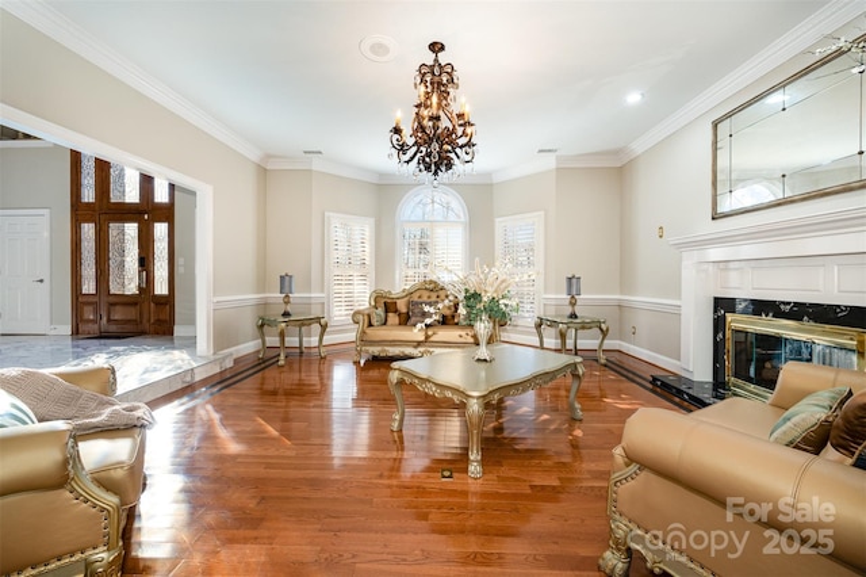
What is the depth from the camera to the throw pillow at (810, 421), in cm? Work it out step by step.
Edge pixels: (837, 387), (802, 451)
Real size across the view ≈ 24.5 cm
Size in pixels = √((837 − 802)² + (451 − 387)²) = 73 px
Focal length ≈ 380 px
Depth = focal length × real size ÷ size in pixels = 380 × 24.5 ÷ 73 = 127.5 cm
